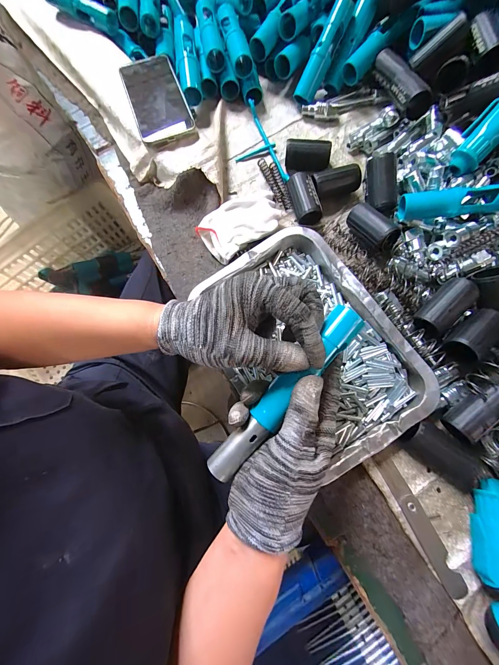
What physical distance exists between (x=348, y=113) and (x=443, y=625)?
2.207 feet

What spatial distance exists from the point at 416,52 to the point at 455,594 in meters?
0.685

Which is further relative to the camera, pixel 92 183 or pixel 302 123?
pixel 92 183

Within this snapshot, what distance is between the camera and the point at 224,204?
368mm

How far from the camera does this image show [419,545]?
0.276m

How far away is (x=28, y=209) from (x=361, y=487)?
1060 mm

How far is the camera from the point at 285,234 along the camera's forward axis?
1.113 ft

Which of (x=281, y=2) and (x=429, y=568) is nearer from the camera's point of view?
(x=429, y=568)

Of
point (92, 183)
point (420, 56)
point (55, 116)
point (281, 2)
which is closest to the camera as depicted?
point (420, 56)

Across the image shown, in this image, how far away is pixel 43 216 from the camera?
0.801 m

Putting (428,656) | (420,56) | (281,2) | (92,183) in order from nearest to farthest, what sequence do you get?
(428,656), (420,56), (281,2), (92,183)

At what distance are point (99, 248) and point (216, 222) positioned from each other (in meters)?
0.813

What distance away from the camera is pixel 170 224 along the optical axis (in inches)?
15.40

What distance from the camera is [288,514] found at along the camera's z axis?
0.184m

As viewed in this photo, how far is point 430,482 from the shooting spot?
11.56 inches

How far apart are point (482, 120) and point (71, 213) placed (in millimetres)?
976

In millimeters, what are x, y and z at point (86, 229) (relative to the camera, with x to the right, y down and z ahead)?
(-539, -342, 906)

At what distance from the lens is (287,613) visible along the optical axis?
413 mm

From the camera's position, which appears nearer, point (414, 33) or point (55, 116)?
point (414, 33)

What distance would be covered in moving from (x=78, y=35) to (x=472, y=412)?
901mm

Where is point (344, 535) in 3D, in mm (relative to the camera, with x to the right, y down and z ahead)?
(99, 211, 284)

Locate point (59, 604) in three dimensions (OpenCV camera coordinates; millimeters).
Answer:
(-108, 155, 155)

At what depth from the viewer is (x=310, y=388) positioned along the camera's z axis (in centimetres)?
20.8
